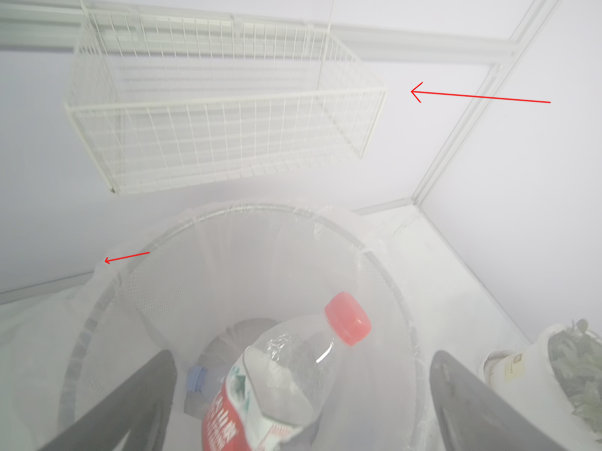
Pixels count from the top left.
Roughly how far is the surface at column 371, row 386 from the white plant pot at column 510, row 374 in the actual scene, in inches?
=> 14.1
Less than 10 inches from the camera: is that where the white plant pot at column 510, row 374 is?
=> no
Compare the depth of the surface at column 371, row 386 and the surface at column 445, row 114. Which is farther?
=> surface at column 445, row 114
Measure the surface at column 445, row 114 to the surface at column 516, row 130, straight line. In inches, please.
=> 5.8
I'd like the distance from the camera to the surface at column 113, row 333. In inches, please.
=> 7.9
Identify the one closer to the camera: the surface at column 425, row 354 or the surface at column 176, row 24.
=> surface at column 425, row 354
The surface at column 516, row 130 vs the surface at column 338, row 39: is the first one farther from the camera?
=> yes
